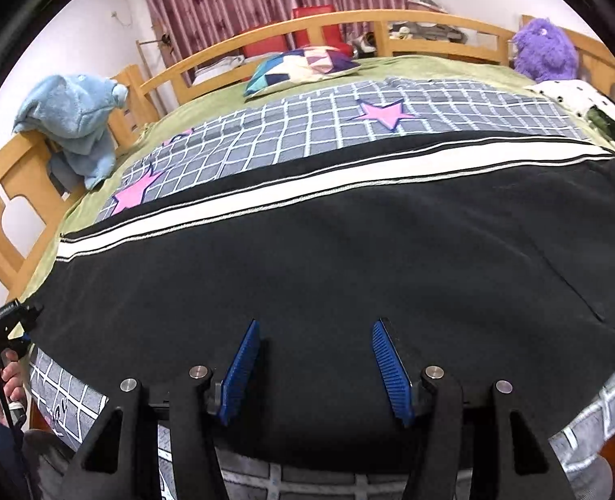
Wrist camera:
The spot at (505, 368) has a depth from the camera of 9 cm.
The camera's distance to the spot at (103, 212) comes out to 39 cm.
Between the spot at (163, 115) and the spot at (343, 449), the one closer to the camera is the spot at (343, 449).
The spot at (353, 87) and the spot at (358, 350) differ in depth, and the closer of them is the spot at (358, 350).
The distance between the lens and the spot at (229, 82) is 90 cm.
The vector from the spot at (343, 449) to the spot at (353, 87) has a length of 61 cm.
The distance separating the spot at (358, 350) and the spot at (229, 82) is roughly 118 cm.
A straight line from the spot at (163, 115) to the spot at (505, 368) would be 149 cm long.
